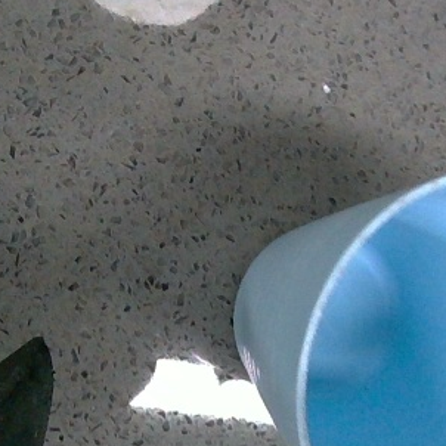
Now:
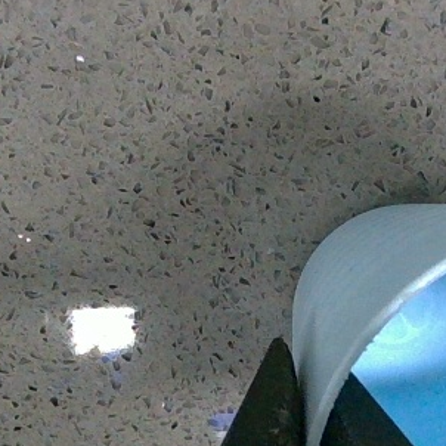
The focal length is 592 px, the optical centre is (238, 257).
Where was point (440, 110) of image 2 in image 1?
out of view
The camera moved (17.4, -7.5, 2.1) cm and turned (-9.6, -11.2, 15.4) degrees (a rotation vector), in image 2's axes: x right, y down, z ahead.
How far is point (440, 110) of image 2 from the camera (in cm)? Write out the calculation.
Same point in image 1: out of view, so can't triangulate
Depth ~ 15.7 cm
